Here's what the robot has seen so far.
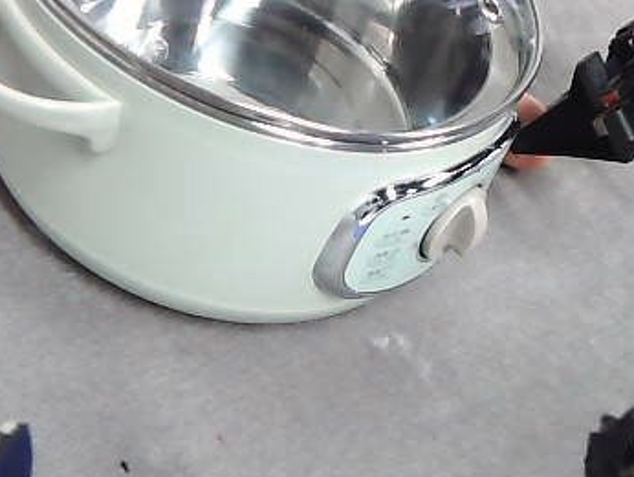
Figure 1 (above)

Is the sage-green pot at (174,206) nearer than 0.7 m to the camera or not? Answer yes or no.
Yes.

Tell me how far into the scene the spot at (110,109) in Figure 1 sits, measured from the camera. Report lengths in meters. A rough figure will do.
It's about 0.30 m away.

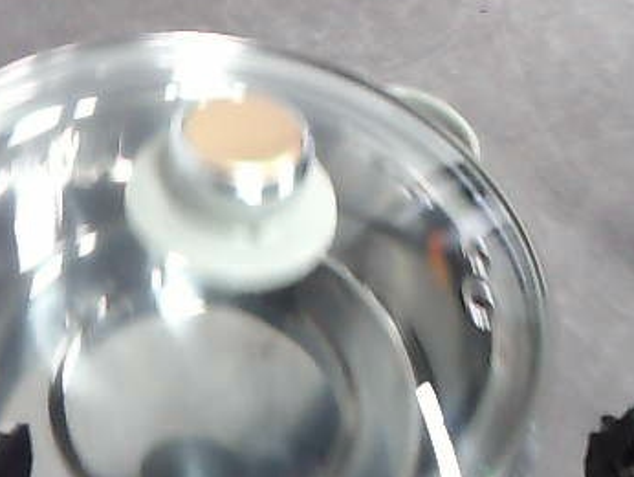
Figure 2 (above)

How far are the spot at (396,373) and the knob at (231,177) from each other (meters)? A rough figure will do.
Around 0.17 m, point to point.

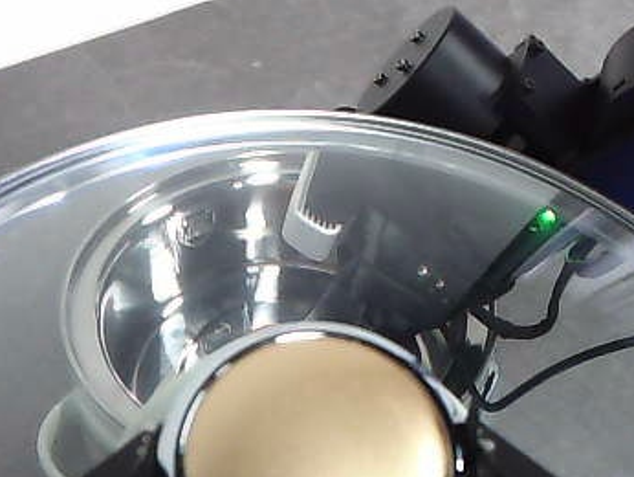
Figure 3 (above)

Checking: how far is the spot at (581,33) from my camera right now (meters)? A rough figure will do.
0.90 m or so.

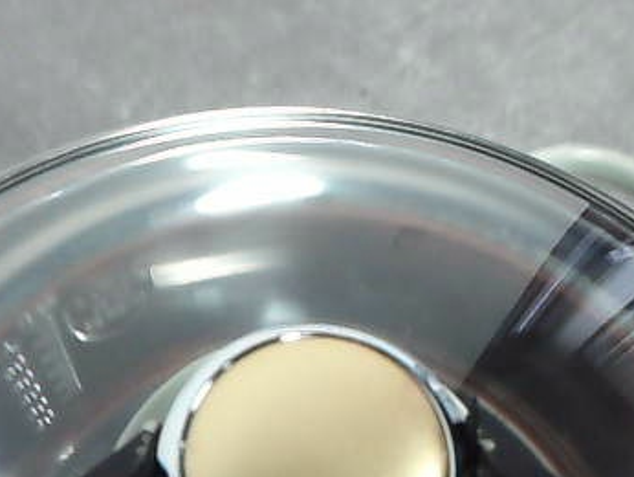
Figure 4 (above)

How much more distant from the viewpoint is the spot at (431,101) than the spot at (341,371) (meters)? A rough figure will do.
The spot at (431,101) is 0.32 m farther back.

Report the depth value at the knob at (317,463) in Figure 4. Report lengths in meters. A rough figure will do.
Maybe 0.11 m.

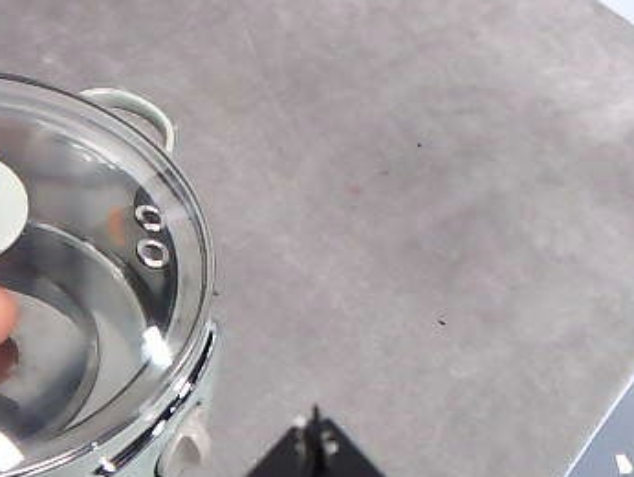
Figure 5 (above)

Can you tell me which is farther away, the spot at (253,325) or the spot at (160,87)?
the spot at (160,87)

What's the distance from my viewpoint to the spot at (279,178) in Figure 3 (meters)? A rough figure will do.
It's roughly 0.20 m from the lens.

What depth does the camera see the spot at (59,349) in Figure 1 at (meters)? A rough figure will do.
Approximately 0.36 m.

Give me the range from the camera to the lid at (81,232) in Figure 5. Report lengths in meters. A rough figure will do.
About 0.49 m.

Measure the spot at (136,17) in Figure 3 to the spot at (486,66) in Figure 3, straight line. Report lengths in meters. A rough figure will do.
0.59 m or so.

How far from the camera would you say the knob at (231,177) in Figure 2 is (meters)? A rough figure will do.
Looks like 0.25 m.

